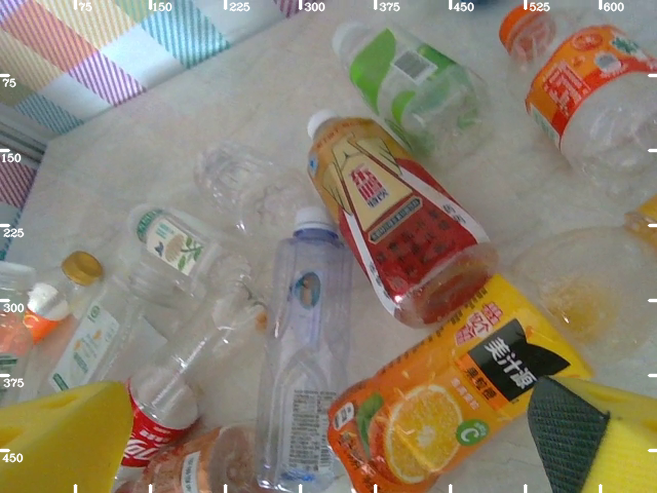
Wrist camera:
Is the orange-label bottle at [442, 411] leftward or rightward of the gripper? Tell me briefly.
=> Right.
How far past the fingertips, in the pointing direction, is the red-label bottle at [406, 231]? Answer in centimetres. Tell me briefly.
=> 13.3 cm ahead.
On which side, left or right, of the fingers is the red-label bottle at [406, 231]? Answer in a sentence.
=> The answer is right.
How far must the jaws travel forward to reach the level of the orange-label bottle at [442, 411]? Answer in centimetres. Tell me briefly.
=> Looks like 6.6 cm.
